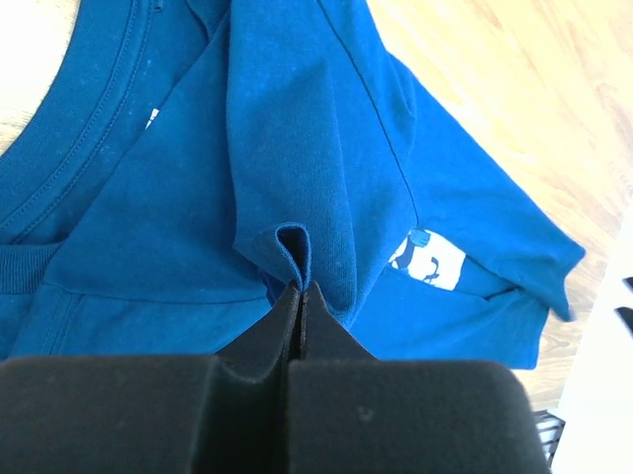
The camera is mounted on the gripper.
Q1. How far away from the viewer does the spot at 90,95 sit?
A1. 16.9 centimeters

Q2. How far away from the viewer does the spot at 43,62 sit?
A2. 15.9 centimeters

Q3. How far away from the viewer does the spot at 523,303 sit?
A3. 48.7 centimeters

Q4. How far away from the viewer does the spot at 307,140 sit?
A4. 18.4 centimeters

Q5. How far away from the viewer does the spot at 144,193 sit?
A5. 19.0 centimeters

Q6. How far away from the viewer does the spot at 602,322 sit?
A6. 69.7 centimeters

